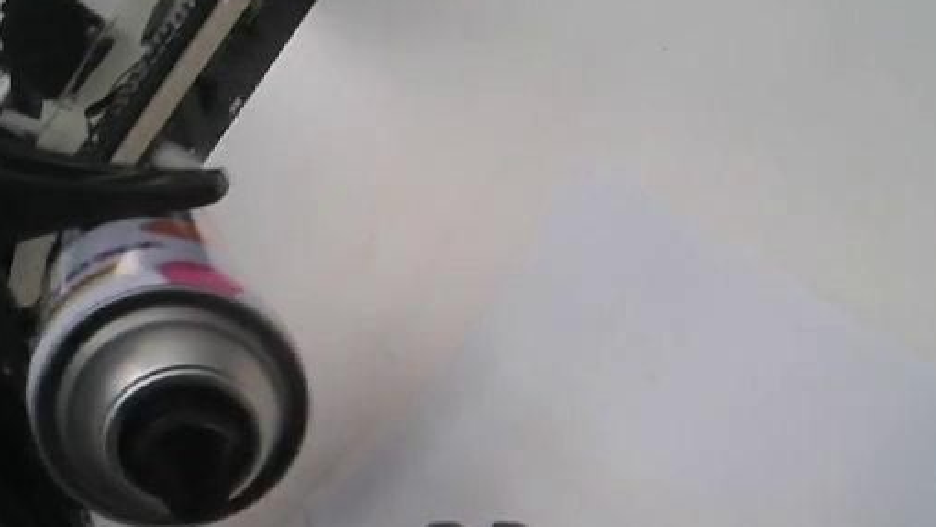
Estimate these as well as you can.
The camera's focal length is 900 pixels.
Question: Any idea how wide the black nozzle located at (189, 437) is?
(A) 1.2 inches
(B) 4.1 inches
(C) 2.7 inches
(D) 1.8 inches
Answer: A

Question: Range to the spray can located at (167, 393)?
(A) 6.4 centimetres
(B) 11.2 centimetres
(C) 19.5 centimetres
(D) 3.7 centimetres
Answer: C

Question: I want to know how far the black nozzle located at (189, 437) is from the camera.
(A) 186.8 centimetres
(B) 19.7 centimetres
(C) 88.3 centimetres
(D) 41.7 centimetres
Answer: B

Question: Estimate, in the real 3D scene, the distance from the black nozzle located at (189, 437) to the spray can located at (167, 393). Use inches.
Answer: 0.4 inches.

